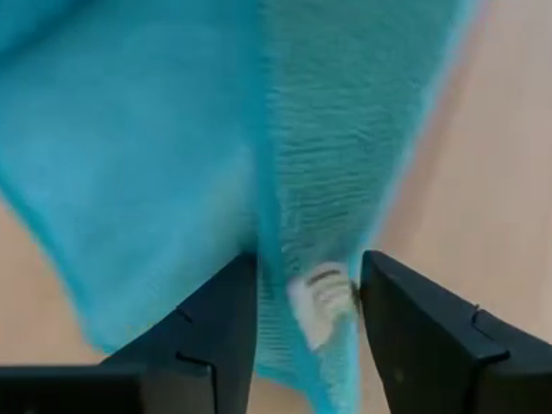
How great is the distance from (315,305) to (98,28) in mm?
115

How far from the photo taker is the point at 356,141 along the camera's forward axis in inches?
4.80

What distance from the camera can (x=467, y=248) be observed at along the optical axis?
0.152 meters

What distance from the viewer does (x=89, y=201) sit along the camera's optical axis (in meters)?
0.141

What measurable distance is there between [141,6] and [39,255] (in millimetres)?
89

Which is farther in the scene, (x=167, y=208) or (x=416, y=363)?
(x=167, y=208)

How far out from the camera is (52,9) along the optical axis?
148 millimetres

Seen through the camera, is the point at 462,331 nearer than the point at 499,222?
Yes

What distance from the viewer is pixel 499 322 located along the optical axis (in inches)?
2.75

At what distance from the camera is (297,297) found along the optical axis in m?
0.122

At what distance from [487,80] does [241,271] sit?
0.123 m

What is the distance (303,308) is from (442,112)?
8.7cm

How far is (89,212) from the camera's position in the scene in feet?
0.462

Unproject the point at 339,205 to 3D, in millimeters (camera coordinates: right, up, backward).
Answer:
(17, 0, -122)

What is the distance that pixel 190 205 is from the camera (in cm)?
14.4

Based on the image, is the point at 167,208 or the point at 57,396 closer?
the point at 57,396

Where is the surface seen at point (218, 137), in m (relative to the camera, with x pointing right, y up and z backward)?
(-0.019, 0.023, -0.148)
